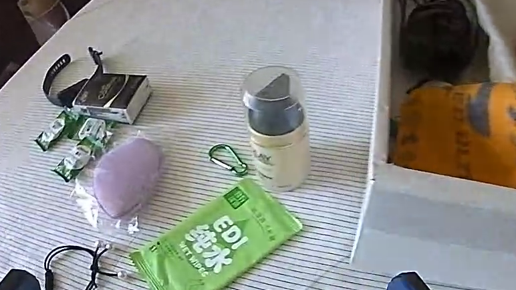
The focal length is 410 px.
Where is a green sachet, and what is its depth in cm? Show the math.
Location: (246, 224)
Edges: (152, 289), (277, 201)
Size in the image = sqrt((277 - 152)**2 + (289 - 201)**2) = 153 px
True size ~ 12.1 cm
Depth = focal length * true size / size in the image = 410 * 12.1 / 153 = 32.4 cm
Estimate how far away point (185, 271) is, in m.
0.307
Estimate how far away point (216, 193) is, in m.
0.351
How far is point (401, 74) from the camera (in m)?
0.375
